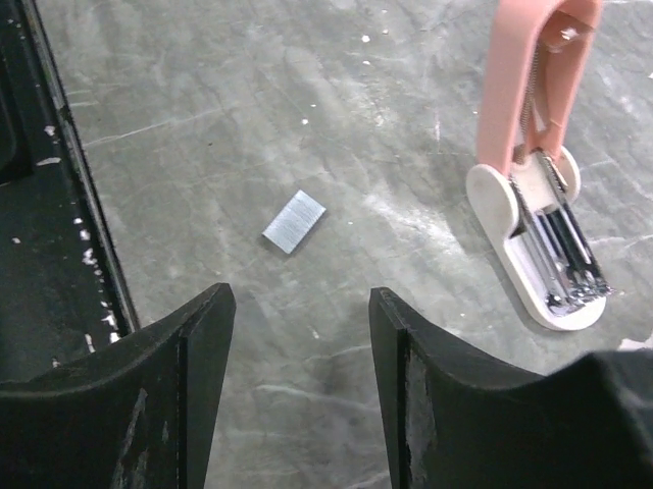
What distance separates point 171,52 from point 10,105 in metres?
0.061

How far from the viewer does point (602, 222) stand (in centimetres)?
17.0

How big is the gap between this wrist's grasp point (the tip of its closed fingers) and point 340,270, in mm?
19

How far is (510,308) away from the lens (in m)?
0.161

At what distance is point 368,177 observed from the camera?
167mm

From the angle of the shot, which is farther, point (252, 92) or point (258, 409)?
point (252, 92)

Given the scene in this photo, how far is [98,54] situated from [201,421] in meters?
0.144

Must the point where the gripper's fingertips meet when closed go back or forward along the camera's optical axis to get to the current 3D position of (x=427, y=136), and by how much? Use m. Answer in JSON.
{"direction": "forward", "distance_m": 0.023}

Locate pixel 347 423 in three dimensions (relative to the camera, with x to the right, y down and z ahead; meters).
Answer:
(0.007, 0.060, 0.148)

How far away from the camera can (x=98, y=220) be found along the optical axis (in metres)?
0.156

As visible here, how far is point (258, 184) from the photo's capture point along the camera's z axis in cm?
16.3

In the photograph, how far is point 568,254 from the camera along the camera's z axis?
0.494 feet

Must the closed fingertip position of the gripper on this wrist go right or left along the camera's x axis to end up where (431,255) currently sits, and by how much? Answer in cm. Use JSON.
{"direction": "right", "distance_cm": 4.7}

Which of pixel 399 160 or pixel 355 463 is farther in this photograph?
pixel 399 160

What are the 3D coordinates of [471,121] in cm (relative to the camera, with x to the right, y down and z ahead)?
(5.7, -4.8, 17.5)

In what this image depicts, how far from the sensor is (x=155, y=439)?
0.273 feet

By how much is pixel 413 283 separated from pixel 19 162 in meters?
0.147

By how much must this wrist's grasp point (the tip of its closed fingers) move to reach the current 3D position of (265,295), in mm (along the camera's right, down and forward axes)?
(-12, 0, 6)

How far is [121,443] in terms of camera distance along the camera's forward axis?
6.8cm

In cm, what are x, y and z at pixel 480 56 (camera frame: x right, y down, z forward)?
(6.3, -7.7, 18.1)

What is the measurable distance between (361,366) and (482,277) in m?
0.054

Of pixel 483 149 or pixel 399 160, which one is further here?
pixel 399 160

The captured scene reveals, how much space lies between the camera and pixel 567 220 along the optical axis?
0.492 feet

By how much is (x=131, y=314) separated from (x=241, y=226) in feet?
0.159

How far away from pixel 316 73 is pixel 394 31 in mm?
38
